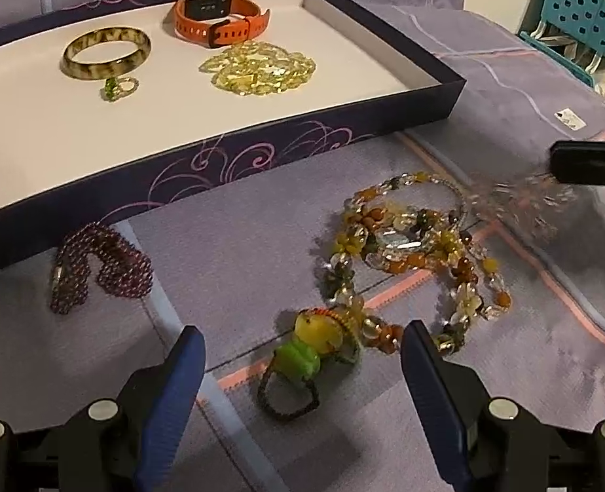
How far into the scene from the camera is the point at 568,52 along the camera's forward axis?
682 millimetres

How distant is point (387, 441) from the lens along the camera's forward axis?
12.3 cm

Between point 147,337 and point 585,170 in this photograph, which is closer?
point 147,337

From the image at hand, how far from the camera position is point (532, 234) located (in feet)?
0.65

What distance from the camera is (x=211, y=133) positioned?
0.20 meters

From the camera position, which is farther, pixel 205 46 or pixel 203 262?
pixel 205 46

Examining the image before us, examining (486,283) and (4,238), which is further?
(486,283)

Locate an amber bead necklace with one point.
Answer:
[411, 245]

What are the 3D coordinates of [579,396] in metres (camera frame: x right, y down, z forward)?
(0.123, 0.068, 0.139)

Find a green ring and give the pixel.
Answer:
(120, 88)

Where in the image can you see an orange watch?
(221, 19)

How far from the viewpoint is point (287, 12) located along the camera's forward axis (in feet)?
1.03

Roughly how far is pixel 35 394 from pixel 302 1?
1.191 ft

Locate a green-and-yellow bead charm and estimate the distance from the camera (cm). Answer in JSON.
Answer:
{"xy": [306, 356], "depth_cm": 12.7}

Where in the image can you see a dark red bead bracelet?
[100,264]

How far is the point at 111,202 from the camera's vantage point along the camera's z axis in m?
0.15

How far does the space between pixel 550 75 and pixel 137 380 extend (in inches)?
19.28

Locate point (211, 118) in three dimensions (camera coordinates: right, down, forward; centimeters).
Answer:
(-4.9, -6.9, 20.7)

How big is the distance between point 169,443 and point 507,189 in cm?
22.1

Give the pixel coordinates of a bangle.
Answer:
(107, 52)

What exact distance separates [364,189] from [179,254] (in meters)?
0.10

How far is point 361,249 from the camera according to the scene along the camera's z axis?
0.554 feet

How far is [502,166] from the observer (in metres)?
0.23
